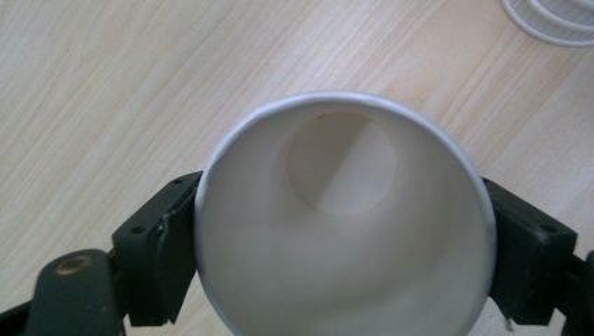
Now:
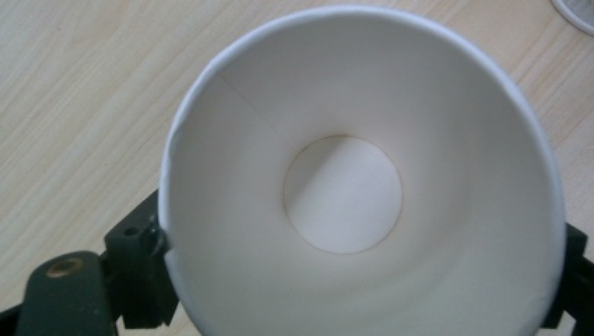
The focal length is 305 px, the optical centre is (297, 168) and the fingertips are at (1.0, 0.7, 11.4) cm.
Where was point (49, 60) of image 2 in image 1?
[62, 79]
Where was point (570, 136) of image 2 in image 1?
[523, 129]
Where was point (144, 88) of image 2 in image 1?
[150, 102]
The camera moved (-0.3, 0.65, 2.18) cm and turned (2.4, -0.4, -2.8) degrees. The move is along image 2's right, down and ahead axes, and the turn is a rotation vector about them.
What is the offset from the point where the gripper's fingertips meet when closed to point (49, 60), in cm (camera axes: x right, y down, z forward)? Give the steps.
Same point in image 1: (62, 79)
Lens distortion: small
Corrected for the turn = (62, 79) rotated by (-2.4, 0.4, 2.8) degrees = (72, 82)
Shift in x = 72 − 49 = 23 px
Pixels from centre = 72 − 297 = -225 px
Depth = (focal length × move right − pixels from centre × move ahead) ÷ shift = (305 × (-0.3) − (-225) × 2.18) ÷ 23 = (-91.5 − (-490.5)) ÷ 23 = 399 ÷ 23 = 17.3 cm
Right of the camera ≈ -14.2 cm
Down from the camera ≈ -6.2 cm
Offset = (right, down, depth) − fingertips = (-14.2, -6.2, 17.3) − (1.0, 0.7, 11.4) = (-15.2, -6.9, 5.9) cm
Is that point where the fingertips would close? no
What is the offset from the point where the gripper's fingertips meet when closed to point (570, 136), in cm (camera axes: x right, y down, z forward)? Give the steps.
Same point in image 1: (523, 129)
Lens distortion: small
Corrected for the turn = (523, 129) rotated by (-2.4, 0.4, 2.8) degrees = (527, 153)
Shift in x = 527 − 570 = -43 px
Pixels from centre = 527 − 297 = 230 px
Depth = (focal length × move right − pixels from centre × move ahead) ÷ shift = (305 × (-0.3) − 230 × 2.18) ÷ (-43) = (-91.5 − 501.4) ÷ (-43) = -592.9 ÷ (-43) = 13.8 cm
Right of the camera ≈ 12.5 cm
Down from the camera ≈ -1.5 cm
Offset = (right, down, depth) − fingertips = (12.5, -1.5, 13.8) − (1.0, 0.7, 11.4) = (11.5, -2.2, 2.4) cm
Is that point where the fingertips would close? no
